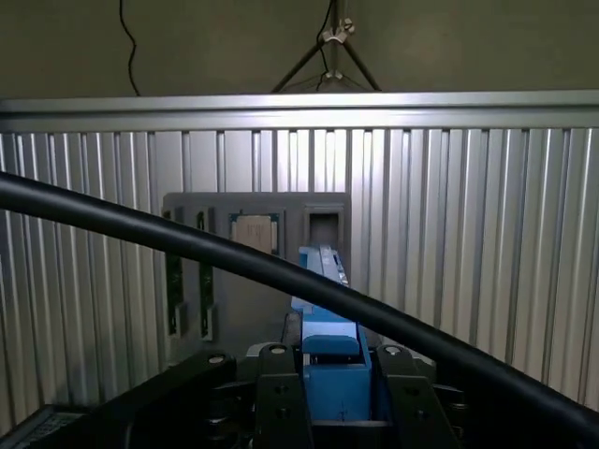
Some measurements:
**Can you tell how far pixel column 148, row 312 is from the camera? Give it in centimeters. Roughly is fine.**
Pixel column 148, row 312 sits 43 cm from the camera.

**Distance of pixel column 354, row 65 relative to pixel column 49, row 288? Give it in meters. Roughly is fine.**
The distance separating pixel column 49, row 288 and pixel column 354, row 65 is roughly 0.94 m.

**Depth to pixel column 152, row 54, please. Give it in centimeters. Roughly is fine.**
The estimated depth of pixel column 152, row 54 from the camera is 124 cm.

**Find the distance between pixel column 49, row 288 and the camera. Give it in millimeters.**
The range from the camera to pixel column 49, row 288 is 438 mm.

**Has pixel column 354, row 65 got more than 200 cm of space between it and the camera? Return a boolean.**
false

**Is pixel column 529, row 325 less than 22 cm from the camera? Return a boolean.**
false

